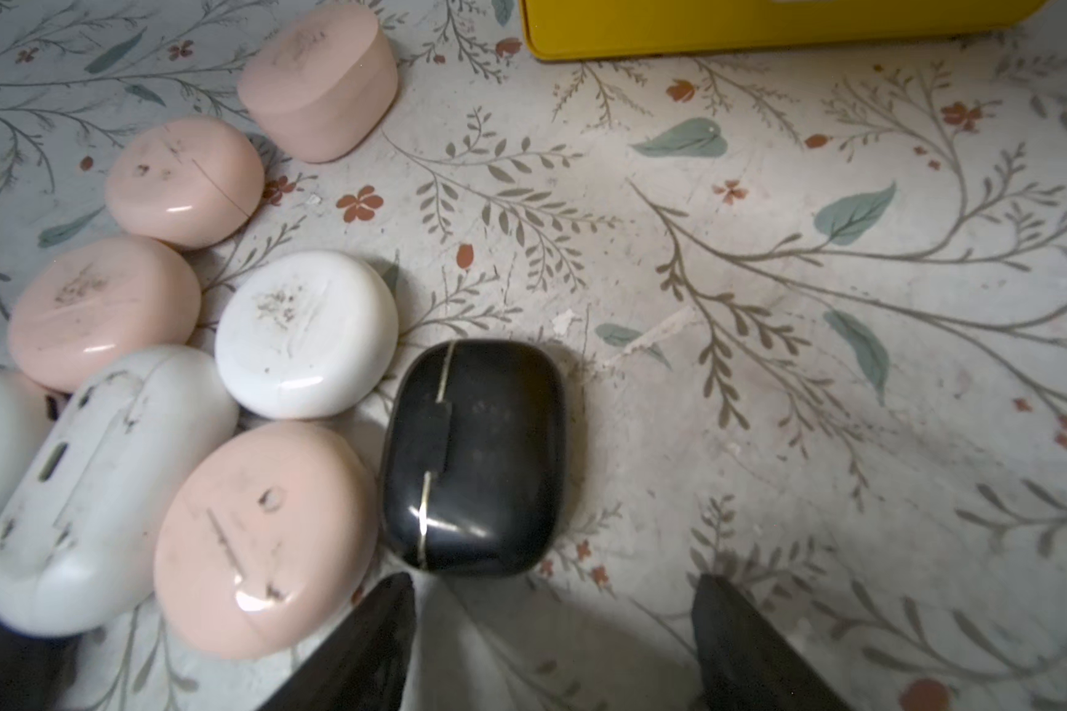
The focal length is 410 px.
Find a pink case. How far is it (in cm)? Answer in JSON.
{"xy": [319, 83], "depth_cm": 14.4}
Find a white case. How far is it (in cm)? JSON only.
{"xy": [151, 413], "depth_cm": 10.5}
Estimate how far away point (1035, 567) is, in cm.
9.6
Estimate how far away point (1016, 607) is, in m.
0.094
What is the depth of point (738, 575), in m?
0.101
